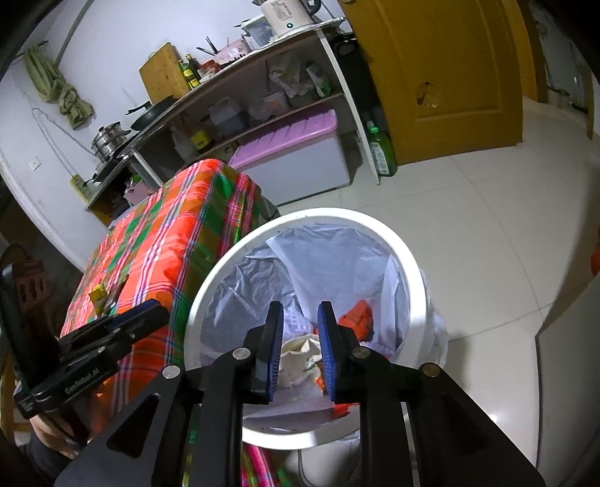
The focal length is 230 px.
In camera coordinates, the point at (196, 389) has a depth of 0.06 meters.
In camera coordinates, the point at (393, 345) has a depth of 0.23 meters.
From the camera, the point at (279, 77) is more distant than the point at (371, 247) by 0.55 meters.
